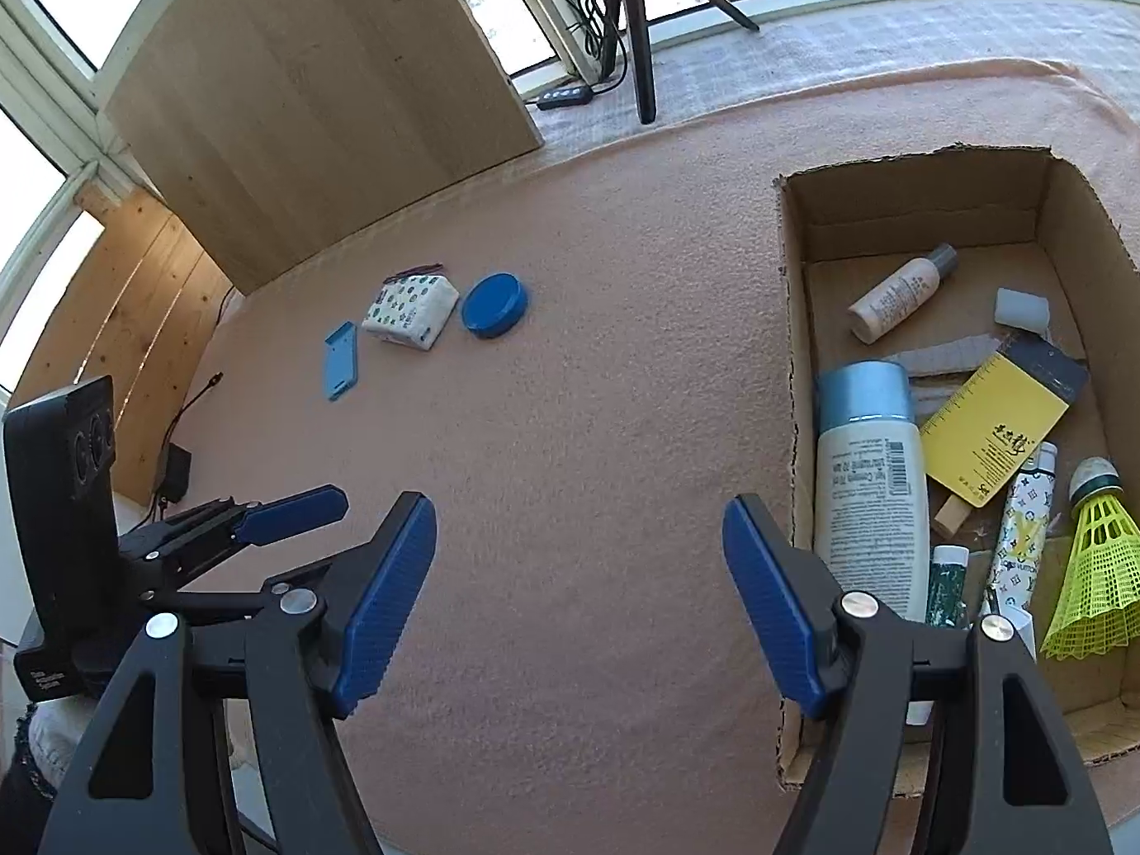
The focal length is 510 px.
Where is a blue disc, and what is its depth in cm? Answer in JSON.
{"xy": [494, 306], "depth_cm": 35.0}
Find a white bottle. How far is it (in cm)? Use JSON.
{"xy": [870, 503], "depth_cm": 16.2}
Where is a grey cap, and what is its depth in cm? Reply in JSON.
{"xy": [943, 257], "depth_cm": 20.3}
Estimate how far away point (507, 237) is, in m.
0.41
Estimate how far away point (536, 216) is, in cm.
40.6
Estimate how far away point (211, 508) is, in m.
0.21
